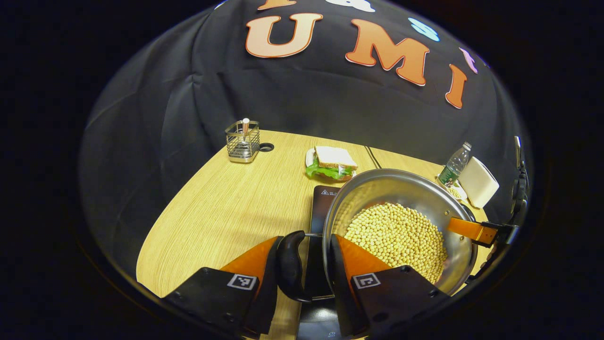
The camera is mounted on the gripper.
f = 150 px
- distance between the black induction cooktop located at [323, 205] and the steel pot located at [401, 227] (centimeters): 15
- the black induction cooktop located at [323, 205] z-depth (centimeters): 25
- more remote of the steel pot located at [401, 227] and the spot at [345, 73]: spot at [345, 73]
